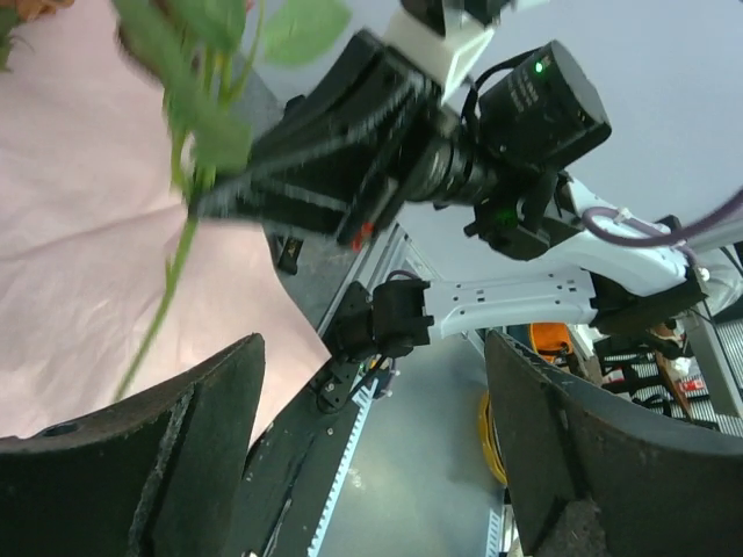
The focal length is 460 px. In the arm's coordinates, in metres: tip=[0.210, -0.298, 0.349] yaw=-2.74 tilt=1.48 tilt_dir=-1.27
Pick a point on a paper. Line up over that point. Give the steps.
Paper: at (91, 215)
Going straight down, the gripper lands at: (51, 464)
Error right in the picture ≈ -0.043 m, after correcting for the viewing angle (in raw pixels, the point is right of the landing spot)
Error up in the picture ≈ 0.217 m
Picture right, in the arm's axes = (cos(yaw), sin(yaw)) = (cos(-2.74), sin(-2.74)) = (-0.920, -0.391)
Picture up, in the arm's axes = (-sin(yaw), cos(yaw)) = (0.391, -0.920)
Move = error right · picture right + error up · picture up = -0.043 · (-0.920, -0.391) + 0.217 · (0.391, -0.920) = (0.124, -0.183) m
Target = tip + move = (0.210, -0.298) + (0.124, -0.183) = (0.334, -0.481) m
Distance to move = √(0.124² + (-0.183)²) = 0.221 m
Lined up before the move (within 0.02 m)? 0.221 ≥ 0.02, so no
